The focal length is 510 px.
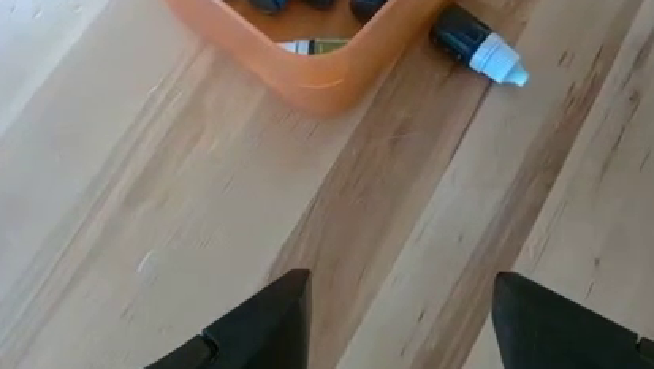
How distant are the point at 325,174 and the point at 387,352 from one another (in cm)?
8.0

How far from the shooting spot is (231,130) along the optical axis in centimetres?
23.5

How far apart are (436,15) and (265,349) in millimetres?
210

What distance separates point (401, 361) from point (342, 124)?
106mm

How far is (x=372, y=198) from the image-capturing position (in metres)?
0.22

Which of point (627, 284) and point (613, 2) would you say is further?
point (613, 2)

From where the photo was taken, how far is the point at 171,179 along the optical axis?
0.23m

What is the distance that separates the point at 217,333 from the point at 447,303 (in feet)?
0.49

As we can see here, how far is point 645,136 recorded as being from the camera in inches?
8.81

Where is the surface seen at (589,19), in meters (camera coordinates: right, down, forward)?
(0.128, -0.080, 0.242)

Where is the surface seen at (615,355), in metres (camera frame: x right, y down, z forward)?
(0.039, 0.023, 0.066)

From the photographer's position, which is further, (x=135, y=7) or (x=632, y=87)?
(x=135, y=7)

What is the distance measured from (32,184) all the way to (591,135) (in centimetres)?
24.9

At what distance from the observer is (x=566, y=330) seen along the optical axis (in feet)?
0.25

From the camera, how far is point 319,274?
0.21 m

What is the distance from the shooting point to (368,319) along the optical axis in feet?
0.68

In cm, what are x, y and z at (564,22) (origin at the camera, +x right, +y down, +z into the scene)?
(11.5, -7.8, 24.2)

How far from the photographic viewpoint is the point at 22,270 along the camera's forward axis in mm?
221

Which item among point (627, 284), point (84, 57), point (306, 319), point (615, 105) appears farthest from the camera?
point (84, 57)

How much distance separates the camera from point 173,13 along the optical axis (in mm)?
253

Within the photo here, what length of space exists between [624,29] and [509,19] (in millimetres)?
56

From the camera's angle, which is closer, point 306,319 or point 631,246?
point 306,319

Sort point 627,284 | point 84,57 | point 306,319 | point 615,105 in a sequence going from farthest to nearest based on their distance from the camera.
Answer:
point 84,57, point 615,105, point 627,284, point 306,319
